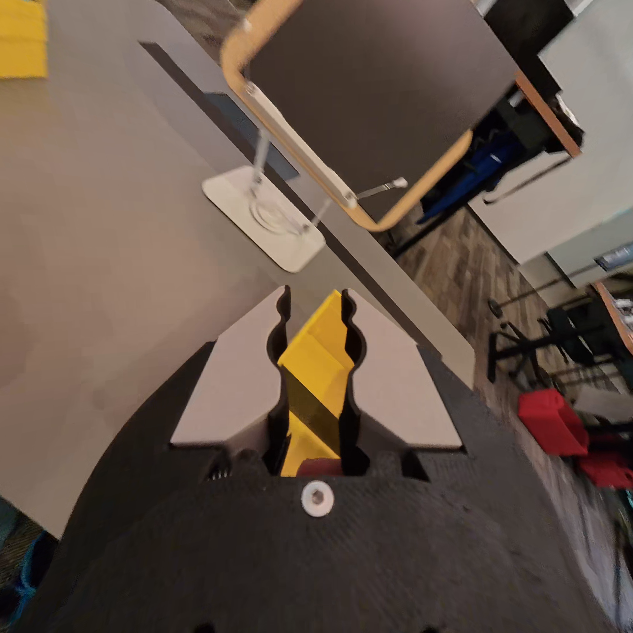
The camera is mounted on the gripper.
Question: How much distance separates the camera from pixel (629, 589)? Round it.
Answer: 204 centimeters

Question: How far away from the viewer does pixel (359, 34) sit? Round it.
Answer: 38 centimeters

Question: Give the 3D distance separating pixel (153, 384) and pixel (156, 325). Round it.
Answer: 7 centimeters

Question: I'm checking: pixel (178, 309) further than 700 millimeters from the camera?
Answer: no

